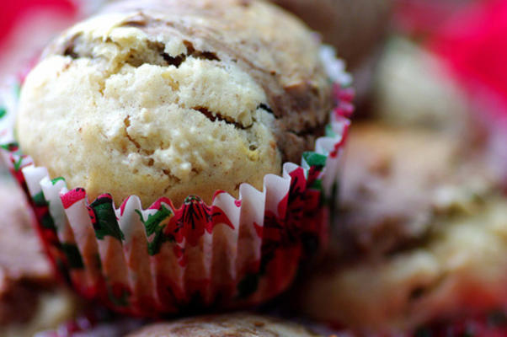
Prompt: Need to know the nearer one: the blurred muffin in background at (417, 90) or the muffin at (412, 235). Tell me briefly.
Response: The muffin.

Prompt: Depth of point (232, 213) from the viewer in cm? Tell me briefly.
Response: 14.8 centimetres or so.

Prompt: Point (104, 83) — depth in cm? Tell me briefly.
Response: Around 15.0 centimetres.

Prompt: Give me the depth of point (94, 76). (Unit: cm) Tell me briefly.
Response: Somewhere near 15.0 centimetres.

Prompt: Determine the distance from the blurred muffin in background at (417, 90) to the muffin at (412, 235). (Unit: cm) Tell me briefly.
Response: Straight line: 7.1 centimetres.

